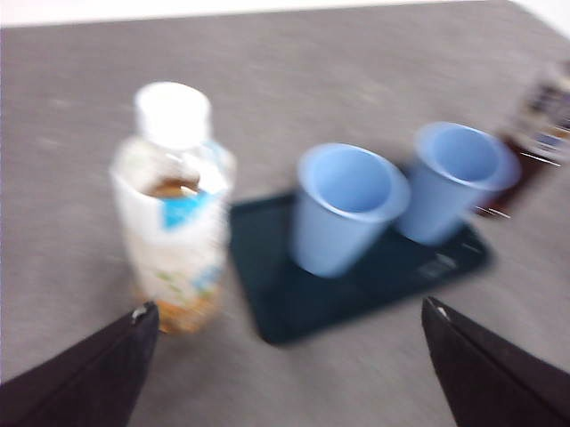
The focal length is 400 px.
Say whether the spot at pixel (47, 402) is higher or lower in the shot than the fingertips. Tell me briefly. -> In the shot, the spot at pixel (47, 402) appears lower than the fingertips.
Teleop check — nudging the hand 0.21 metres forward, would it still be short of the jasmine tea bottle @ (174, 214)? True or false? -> False.
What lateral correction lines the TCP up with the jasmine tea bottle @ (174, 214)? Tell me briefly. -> Best guess: 0.064 metres left.
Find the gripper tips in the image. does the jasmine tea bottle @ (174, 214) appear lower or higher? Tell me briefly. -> In the image, the jasmine tea bottle @ (174, 214) appears higher than the gripper tips.
